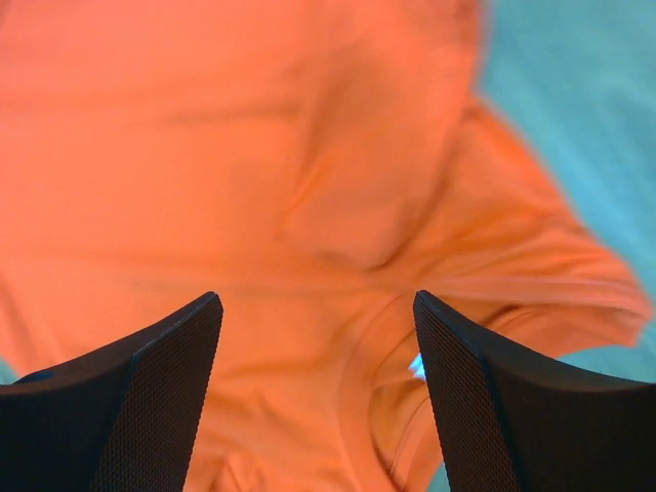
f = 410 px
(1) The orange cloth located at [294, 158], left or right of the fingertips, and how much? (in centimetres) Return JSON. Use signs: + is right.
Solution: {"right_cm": -1.5}
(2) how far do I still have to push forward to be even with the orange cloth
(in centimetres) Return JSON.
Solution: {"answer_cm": 11.5}
